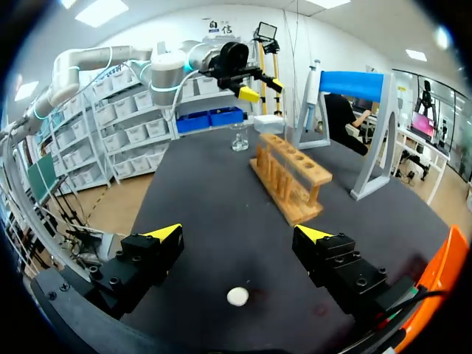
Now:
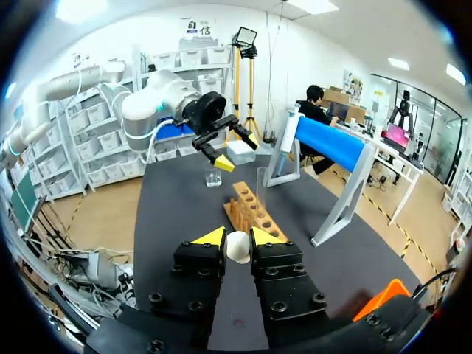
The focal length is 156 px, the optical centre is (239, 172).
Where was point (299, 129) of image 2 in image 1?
[322, 81]
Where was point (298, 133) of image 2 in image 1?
[322, 85]
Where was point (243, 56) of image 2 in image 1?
[266, 52]
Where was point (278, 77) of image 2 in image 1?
[302, 72]
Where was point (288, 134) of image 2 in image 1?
[313, 86]
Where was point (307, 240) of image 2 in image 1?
[345, 193]
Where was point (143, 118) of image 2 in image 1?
[171, 69]
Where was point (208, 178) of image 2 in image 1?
[234, 142]
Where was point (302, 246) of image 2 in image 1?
[341, 200]
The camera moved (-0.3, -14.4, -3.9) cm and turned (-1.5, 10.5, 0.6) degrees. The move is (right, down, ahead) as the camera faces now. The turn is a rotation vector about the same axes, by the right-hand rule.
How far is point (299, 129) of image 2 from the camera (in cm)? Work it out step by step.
Same point in image 1: (322, 81)
Lens distortion: too large to triangulate
Estimated depth ≈ 41.4 cm
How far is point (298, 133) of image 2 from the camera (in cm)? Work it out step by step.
Same point in image 1: (322, 85)
Lens distortion: too large to triangulate
Estimated depth ≈ 41.7 cm
